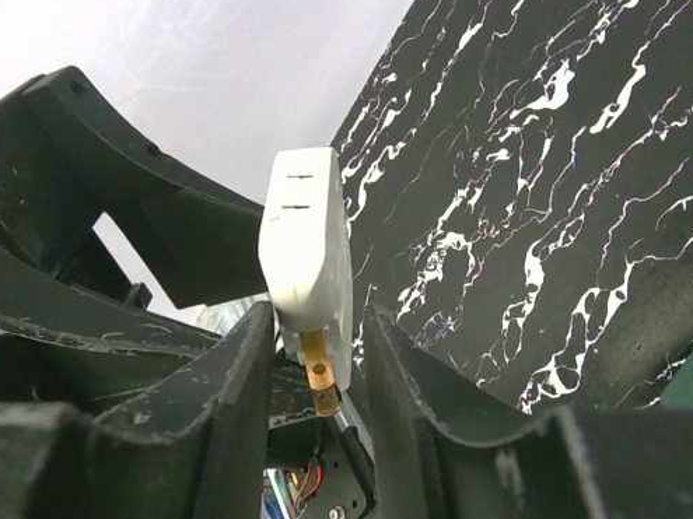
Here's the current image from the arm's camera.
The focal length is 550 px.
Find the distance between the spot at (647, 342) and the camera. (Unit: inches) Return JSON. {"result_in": 12.9}
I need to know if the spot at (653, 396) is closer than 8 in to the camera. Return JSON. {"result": false}
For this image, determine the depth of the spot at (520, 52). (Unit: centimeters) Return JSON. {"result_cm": 45.3}
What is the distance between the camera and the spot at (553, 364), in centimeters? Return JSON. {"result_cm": 36.9}
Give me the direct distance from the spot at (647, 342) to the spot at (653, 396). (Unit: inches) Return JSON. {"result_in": 1.2}
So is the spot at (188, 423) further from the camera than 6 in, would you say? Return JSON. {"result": false}
